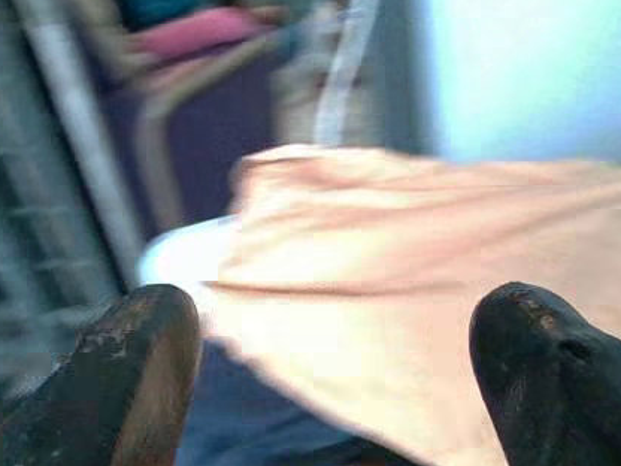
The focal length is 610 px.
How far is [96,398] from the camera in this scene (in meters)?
0.06

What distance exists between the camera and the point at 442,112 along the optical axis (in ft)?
3.02

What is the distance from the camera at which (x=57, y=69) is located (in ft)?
3.78

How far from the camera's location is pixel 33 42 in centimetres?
111.4

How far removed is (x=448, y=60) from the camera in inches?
35.01

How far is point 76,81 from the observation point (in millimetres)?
1172

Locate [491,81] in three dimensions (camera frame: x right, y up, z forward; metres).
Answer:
(0.258, 0.215, 0.884)

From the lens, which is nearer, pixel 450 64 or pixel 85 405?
pixel 85 405

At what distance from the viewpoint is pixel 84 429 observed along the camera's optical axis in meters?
0.06

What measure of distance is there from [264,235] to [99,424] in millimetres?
313

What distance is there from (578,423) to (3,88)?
1.24 m

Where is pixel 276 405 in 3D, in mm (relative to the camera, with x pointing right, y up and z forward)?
(-18, -92, 317)

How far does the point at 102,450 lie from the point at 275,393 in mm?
269

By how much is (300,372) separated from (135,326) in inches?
9.79

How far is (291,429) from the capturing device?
316 millimetres

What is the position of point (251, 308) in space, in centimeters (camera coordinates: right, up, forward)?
(-3.4, -4.3, 34.2)

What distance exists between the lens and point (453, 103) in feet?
3.00

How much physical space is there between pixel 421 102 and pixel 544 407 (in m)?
0.85
